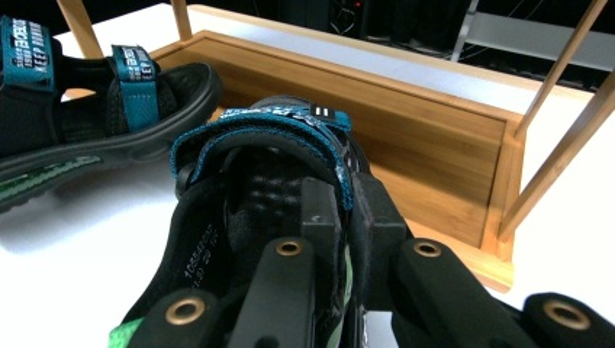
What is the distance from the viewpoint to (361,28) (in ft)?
5.617

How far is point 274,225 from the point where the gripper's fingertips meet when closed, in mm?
24

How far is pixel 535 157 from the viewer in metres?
0.302

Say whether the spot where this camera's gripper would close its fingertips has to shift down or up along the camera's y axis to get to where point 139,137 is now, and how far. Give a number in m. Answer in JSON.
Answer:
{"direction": "up", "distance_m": 0.030}

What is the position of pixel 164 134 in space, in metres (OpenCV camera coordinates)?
(-0.092, -0.026, 0.204)

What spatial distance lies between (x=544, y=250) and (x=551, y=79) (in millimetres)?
145

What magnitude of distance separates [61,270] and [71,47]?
38.6cm

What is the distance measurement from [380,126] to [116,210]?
25.0 centimetres

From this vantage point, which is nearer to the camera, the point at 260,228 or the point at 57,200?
the point at 260,228

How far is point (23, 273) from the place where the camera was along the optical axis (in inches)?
8.12

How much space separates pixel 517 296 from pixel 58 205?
33.9cm

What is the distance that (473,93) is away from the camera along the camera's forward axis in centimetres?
38.9

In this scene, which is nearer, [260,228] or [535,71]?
[260,228]

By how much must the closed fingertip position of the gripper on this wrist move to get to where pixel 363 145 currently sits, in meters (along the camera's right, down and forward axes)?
(0.045, -0.033, 0.189)

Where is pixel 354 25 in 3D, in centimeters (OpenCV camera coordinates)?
(27.0, -84.2, 178.1)

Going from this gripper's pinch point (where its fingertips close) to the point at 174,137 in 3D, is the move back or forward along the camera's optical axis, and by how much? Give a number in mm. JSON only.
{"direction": "forward", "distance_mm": 97}

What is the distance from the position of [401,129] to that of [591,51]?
199.1cm

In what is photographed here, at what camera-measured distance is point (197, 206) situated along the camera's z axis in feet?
0.309

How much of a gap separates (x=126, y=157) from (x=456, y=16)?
93.57 inches

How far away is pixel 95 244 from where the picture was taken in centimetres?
22.3

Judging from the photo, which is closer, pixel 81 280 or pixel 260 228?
pixel 260 228

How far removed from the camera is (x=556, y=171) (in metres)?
0.173

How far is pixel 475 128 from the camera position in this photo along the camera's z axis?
0.325 metres

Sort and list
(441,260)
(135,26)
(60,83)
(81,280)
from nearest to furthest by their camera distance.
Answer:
(441,260) < (60,83) < (81,280) < (135,26)

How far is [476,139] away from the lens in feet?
1.018

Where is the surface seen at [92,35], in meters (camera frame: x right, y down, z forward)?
(-0.236, -0.152, 0.344)

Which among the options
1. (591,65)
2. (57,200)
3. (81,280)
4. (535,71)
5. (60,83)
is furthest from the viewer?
(535,71)
